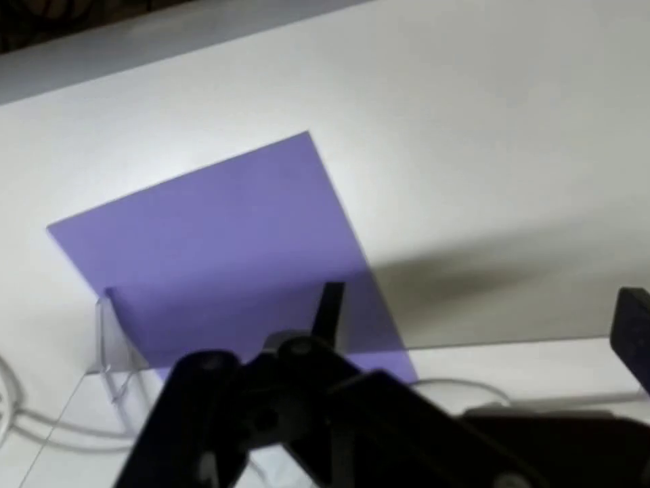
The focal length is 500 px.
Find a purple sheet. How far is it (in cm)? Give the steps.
Location: (224, 230)
Edge pixels: (130, 340), (363, 253)
Apparent size = √((363 − 130)² + (340 − 253)²) = 249 px
True size ≈ 25.7 cm
Distance = focal length × true size ÷ apparent size = 500 × 25.7 ÷ 249 = 51.6 cm
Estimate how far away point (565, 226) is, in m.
0.52
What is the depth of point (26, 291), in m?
0.47
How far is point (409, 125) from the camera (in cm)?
45.1
